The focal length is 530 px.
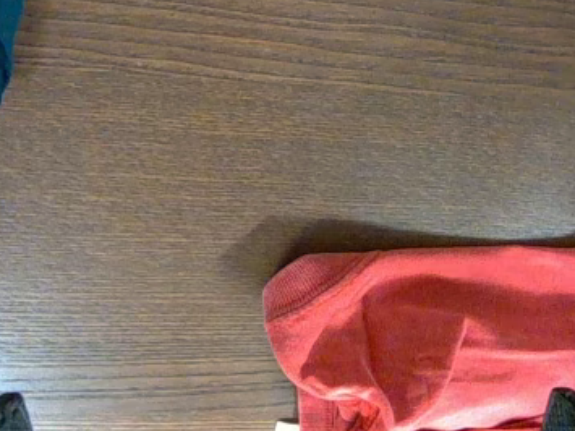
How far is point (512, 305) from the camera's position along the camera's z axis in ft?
0.837

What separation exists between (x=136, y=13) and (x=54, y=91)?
47 mm

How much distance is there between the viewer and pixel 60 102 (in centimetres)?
22.3

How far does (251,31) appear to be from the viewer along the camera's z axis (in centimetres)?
22.2

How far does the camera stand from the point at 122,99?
225 mm

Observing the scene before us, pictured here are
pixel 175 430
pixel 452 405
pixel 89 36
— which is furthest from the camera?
pixel 175 430

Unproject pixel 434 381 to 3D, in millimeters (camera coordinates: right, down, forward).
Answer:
(66, 74, 232)

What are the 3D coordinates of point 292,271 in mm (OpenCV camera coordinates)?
(2, 26, 244)

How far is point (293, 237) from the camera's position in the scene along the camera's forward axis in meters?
0.251

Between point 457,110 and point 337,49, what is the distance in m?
0.062

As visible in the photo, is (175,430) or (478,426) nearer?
(478,426)

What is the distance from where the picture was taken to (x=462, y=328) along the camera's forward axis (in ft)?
0.785

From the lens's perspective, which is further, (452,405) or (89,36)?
(452,405)

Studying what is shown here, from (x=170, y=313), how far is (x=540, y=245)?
0.616ft

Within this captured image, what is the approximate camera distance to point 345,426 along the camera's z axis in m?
0.257

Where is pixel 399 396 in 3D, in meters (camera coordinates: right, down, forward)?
(0.051, 0.082, 0.234)

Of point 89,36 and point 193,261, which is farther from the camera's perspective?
point 193,261

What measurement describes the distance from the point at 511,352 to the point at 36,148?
0.232 m

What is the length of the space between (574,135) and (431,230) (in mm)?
80

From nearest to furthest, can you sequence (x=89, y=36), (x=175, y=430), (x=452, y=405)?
1. (x=89, y=36)
2. (x=452, y=405)
3. (x=175, y=430)

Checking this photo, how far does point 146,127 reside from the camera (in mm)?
229

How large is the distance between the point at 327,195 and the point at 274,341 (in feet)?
0.239

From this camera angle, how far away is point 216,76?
0.226 metres
